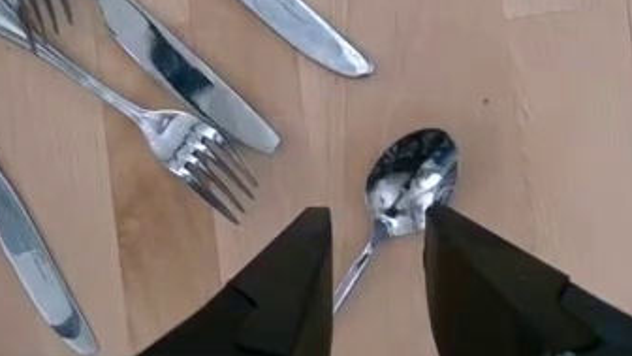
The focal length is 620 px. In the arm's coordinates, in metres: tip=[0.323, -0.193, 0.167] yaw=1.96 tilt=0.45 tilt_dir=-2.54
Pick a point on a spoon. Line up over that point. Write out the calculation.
Spoon: at (414, 174)
Spot straight below the gripper: (379, 211)
Gap right in the picture ≈ 0.015 m
Gap up in the picture ≈ 0.015 m
Picture right, in the arm's axes = (cos(yaw), sin(yaw)) = (cos(1.96), sin(1.96)) = (-0.379, 0.925)
Picture up, in the arm's axes = (-sin(yaw), cos(yaw)) = (-0.925, -0.379)
Move = gap right × picture right + gap up × picture up = 0.015 × (-0.379, 0.925) + 0.015 × (-0.925, -0.379) = (-0.020, 0.008) m
Goal = tip + move = (0.323, -0.193) + (-0.020, 0.008) = (0.303, -0.185) m
Distance to move = √((-0.020)² + 0.008²) = 0.022 m
Lined up before the move (within 0.02 m)? 0.022 ≥ 0.02, so no
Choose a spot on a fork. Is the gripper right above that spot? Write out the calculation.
Fork: at (196, 155)
Spot straight below the gripper: (379, 211)
Gap right in the picture ≈ -0.085 m
Gap up in the picture ≈ 0.025 m
Picture right, in the arm's axes = (cos(yaw), sin(yaw)) = (cos(1.96), sin(1.96)) = (-0.379, 0.925)
Picture up, in the arm's axes = (-sin(yaw), cos(yaw)) = (-0.925, -0.379)
Move = gap right × picture right + gap up × picture up = -0.085 × (-0.379, 0.925) + 0.025 × (-0.925, -0.379) = (0.009, -0.088) m
Goal = tip + move = (0.323, -0.193) + (0.009, -0.088) = (0.332, -0.281) m
Distance to move = √(0.009² + (-0.088)²) = 0.088 m
Lined up (within 0.02 m)? 0.088 ≥ 0.02, so no
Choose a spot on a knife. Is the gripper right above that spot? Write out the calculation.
Knife: at (145, 38)
Spot straight below the gripper: (379, 211)
Gap right in the picture ≈ -0.109 m
Gap up in the picture ≈ 0.079 m
Picture right, in the arm's axes = (cos(yaw), sin(yaw)) = (cos(1.96), sin(1.96)) = (-0.379, 0.925)
Picture up, in the arm's axes = (-sin(yaw), cos(yaw)) = (-0.925, -0.379)
Move = gap right × picture right + gap up × picture up = -0.109 × (-0.379, 0.925) + 0.079 × (-0.925, -0.379) = (-0.032, -0.131) m
Goal = tip + move = (0.323, -0.193) + (-0.032, -0.131) = (0.291, -0.324) m
Distance to move = √((-0.032)² + (-0.131)²) = 0.135 m
Lined up (within 0.02 m)? 0.135 ≥ 0.02, so no
